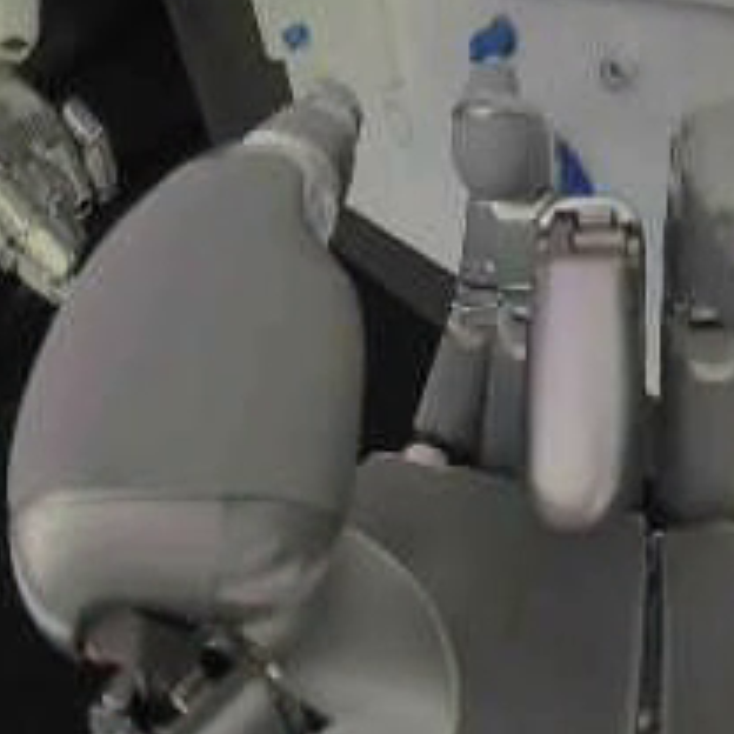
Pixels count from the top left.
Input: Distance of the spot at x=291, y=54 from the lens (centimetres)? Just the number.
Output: 29.2
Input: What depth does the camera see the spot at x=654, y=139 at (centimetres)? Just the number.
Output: 14.7
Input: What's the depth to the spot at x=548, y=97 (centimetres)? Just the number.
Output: 17.3
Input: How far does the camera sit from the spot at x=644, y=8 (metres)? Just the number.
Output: 0.119
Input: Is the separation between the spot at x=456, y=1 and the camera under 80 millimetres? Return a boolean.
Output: false
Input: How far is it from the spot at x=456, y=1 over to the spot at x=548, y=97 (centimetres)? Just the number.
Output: 5.3
